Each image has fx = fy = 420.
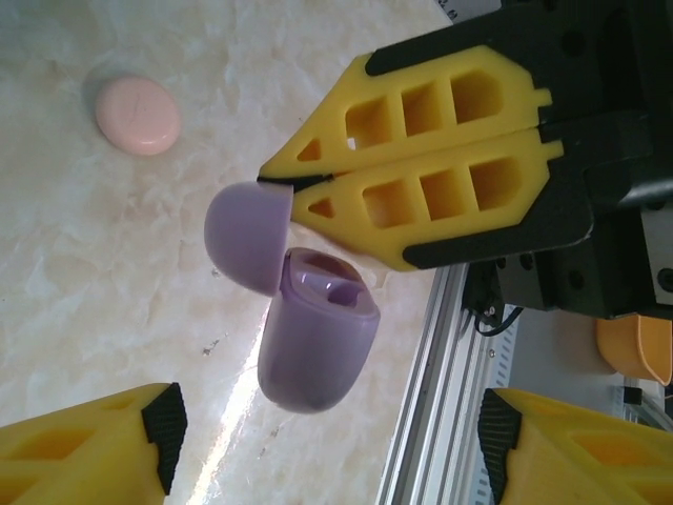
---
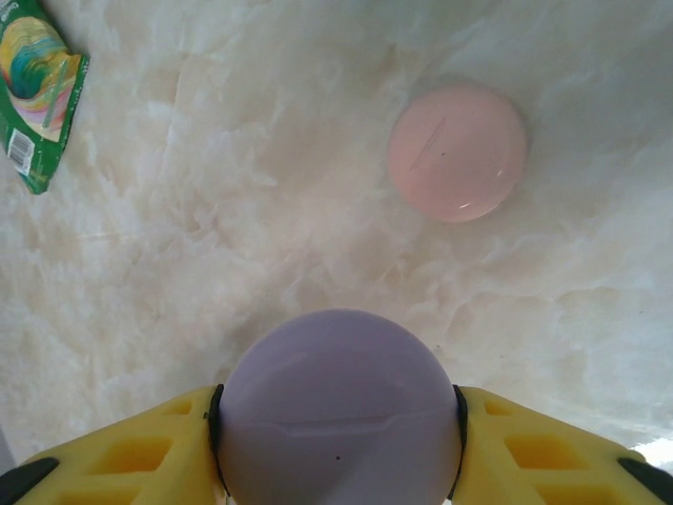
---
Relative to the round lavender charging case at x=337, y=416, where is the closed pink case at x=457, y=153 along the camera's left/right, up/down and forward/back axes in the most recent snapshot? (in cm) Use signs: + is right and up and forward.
(+4.1, +6.4, +6.6)
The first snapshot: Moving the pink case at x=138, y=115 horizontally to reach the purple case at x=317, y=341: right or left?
right
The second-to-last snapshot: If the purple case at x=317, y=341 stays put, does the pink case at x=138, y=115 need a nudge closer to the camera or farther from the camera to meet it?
closer
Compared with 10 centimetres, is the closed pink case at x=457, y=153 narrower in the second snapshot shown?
Yes
